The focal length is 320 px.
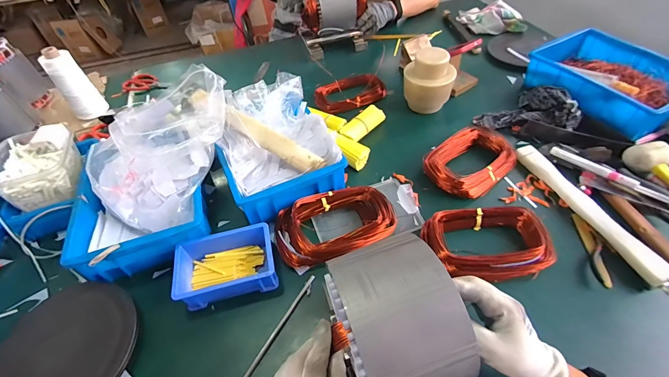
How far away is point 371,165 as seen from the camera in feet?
2.218

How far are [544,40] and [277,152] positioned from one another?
87.7 centimetres

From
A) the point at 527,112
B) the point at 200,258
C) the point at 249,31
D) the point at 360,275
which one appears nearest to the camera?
the point at 360,275

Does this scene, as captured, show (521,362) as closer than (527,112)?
Yes

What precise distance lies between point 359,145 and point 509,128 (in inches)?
13.53

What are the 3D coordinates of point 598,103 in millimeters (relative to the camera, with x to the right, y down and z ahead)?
(572, -183, 701)

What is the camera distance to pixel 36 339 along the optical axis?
0.454m

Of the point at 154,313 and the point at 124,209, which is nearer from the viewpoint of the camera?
the point at 154,313

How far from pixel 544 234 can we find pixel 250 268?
47.7cm

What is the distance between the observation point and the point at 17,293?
1.721 ft

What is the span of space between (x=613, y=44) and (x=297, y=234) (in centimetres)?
89.0

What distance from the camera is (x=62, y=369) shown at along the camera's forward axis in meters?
0.429

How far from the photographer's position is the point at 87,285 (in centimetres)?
52.4

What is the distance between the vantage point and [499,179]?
61.1 cm

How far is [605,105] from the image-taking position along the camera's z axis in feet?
2.267

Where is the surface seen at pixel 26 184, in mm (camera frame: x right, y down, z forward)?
(-518, -6, 544)

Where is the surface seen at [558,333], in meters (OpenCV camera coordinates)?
(0.344, 0.222, 0.496)

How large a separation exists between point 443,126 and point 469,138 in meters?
0.124

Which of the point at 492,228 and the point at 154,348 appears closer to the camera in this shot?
the point at 154,348

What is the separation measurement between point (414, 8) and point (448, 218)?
2.898ft

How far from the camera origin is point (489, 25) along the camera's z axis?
39.80 inches

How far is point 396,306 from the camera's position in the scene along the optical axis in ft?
0.942

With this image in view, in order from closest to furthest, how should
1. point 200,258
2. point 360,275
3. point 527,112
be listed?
point 360,275
point 200,258
point 527,112
